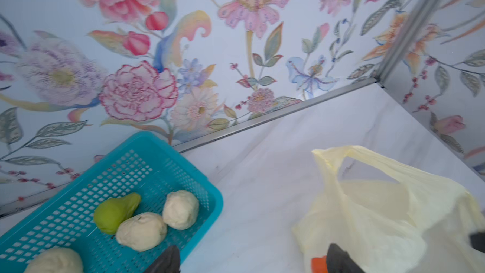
How far should you strafe to line up with the teal basket at column 177, row 162? Use inches.
=> 6.1 left
